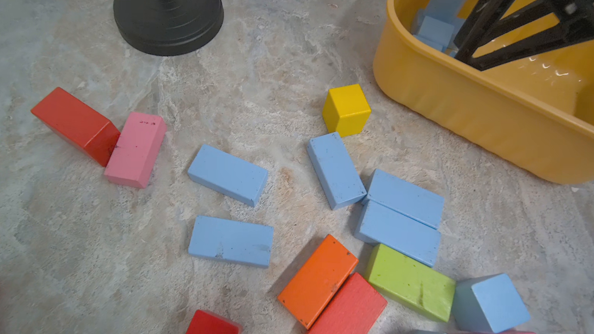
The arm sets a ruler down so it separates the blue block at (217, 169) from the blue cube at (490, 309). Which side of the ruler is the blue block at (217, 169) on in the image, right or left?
left
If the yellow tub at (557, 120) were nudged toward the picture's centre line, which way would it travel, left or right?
left
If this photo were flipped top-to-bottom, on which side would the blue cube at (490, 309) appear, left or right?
right
